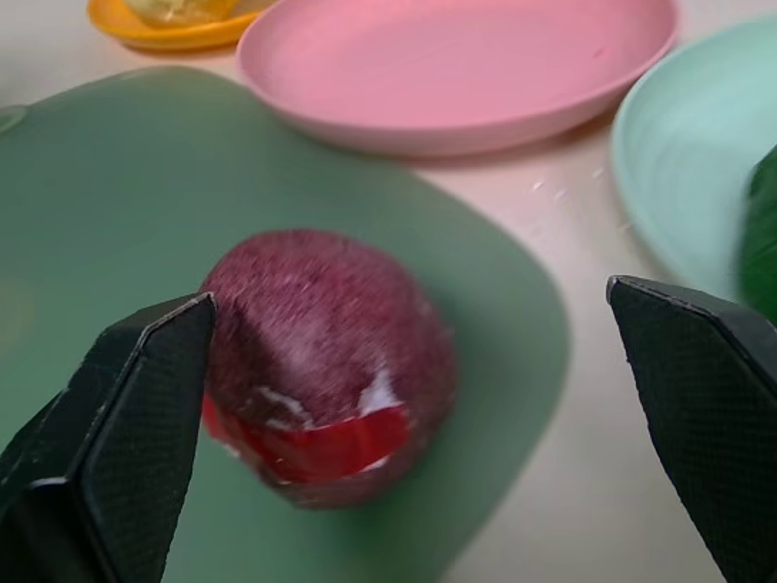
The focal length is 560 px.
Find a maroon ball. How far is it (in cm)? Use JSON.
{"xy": [330, 384], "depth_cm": 10.4}
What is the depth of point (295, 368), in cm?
10.6
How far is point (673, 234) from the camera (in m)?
0.165
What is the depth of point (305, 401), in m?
0.105
